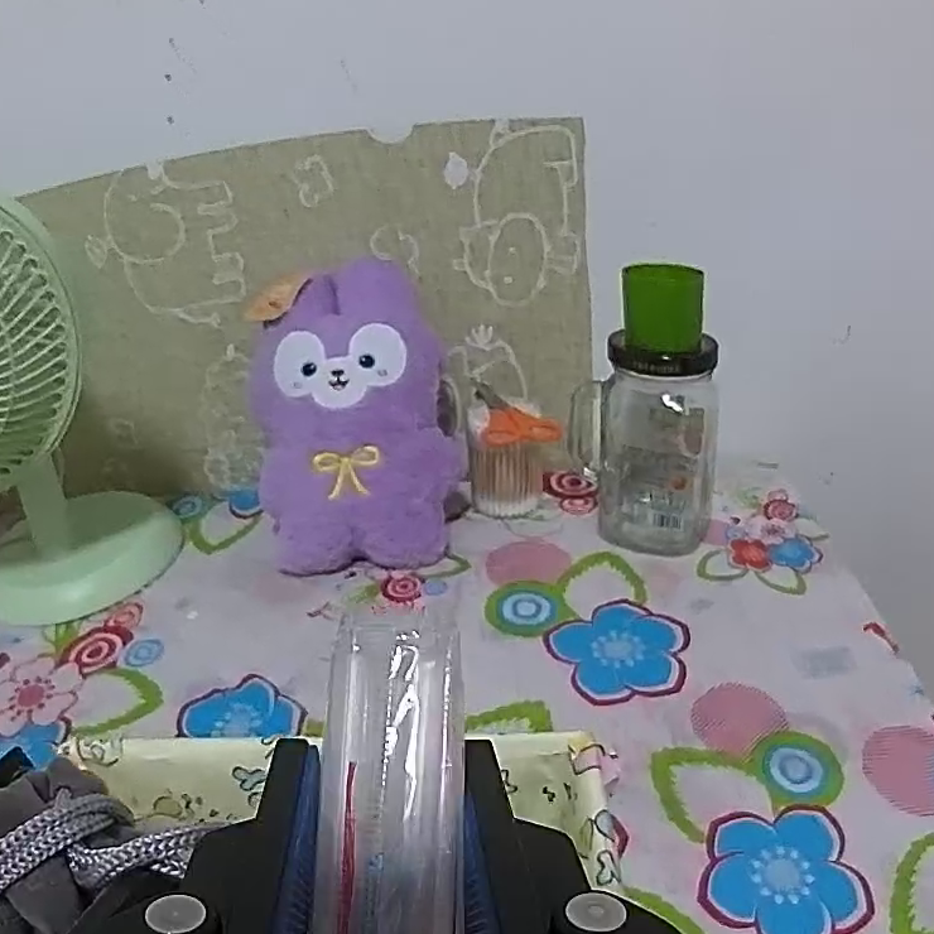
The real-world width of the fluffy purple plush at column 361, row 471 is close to 12.2 cm.
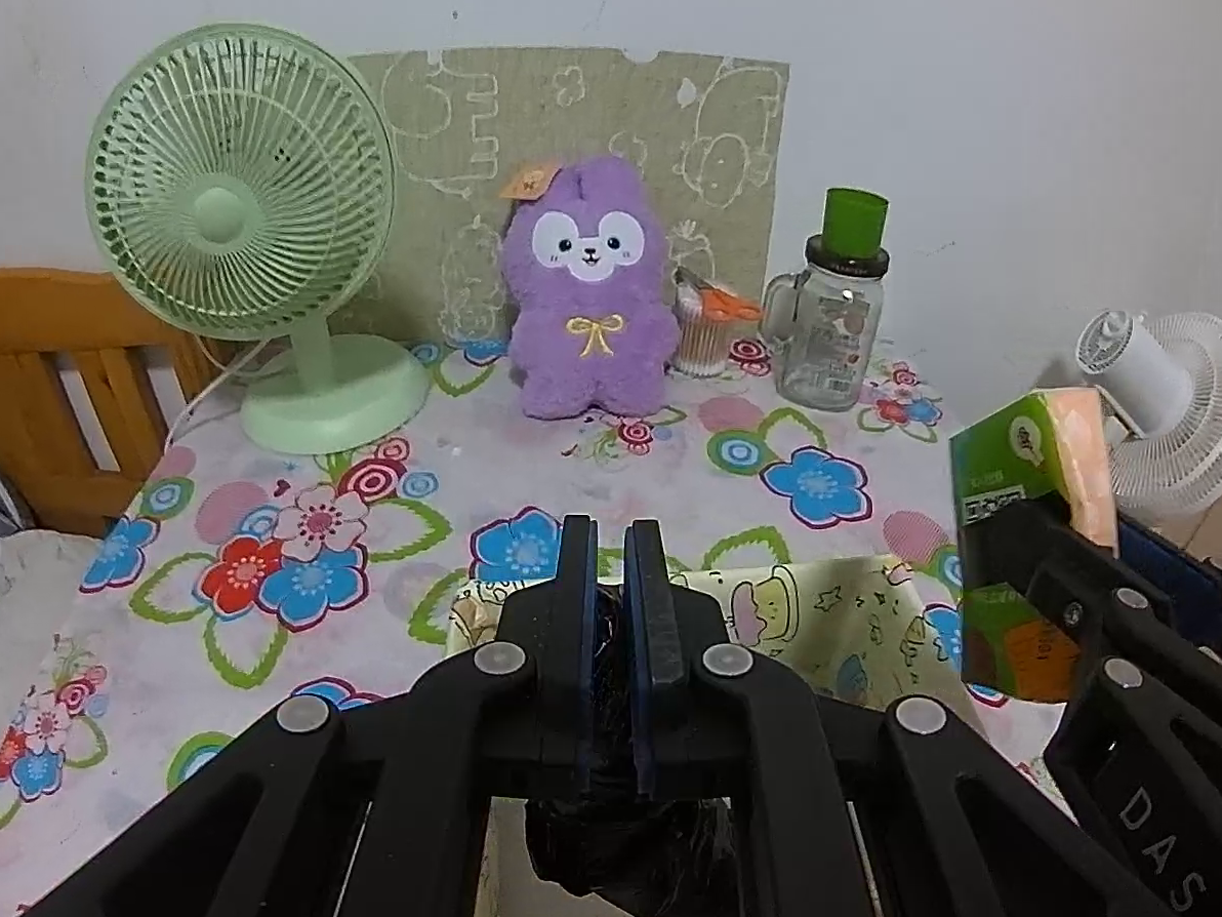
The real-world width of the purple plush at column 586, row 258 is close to 12.2 cm.
